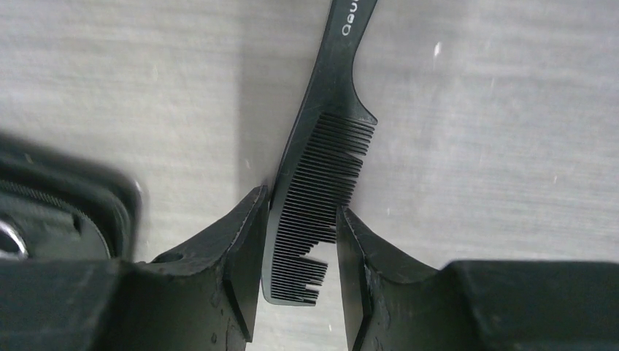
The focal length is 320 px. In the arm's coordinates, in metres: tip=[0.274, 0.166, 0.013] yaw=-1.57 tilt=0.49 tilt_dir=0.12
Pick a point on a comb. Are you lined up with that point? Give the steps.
Comb: pixel (321, 169)
Where the gripper would land: (304, 212)
Gap right in the image ~ 0.007 m
Gap up in the image ~ 0.022 m
Image right, in the arm's axes = (cos(yaw), sin(yaw)) = (cos(-1.57), sin(-1.57)) = (0.001, -1.000)
Image up, in the arm's axes = (-sin(yaw), cos(yaw)) = (1.000, 0.001)
Move = gap right * image right + gap up * image up = 0.007 * (0.001, -1.000) + 0.022 * (1.000, 0.001) = (0.022, -0.007) m
Target = tip + move = (0.274, 0.166) + (0.022, -0.007) = (0.296, 0.159) m
Distance to move = sqrt(0.022**2 + (-0.007)**2) = 0.023 m
Lined up (within 0.02 m)? 0.023 >= 0.02, so no
